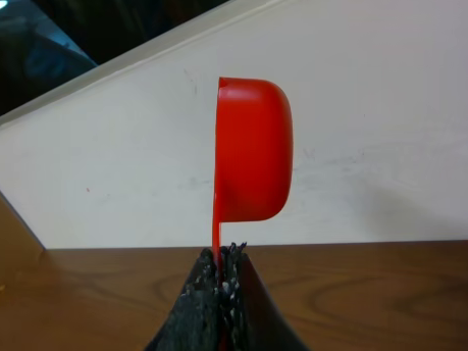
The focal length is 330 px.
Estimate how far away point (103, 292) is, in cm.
66.2
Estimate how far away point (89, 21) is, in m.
0.756
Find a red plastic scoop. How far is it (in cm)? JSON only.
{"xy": [254, 116], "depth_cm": 10.1}
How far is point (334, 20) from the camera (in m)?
0.360
